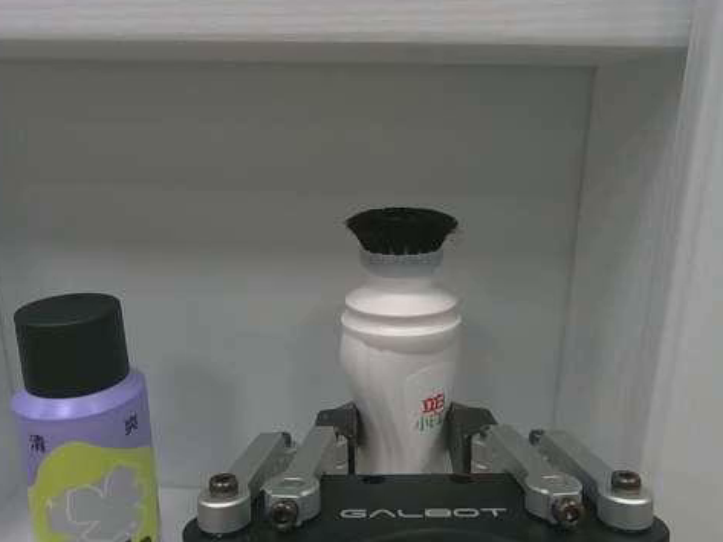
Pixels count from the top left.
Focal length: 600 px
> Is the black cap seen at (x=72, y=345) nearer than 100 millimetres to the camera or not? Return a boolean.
False
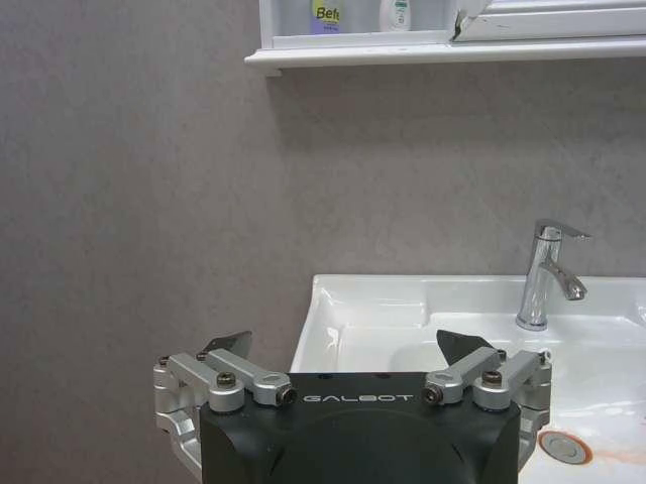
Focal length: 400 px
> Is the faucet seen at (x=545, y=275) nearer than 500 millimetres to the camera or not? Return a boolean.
False
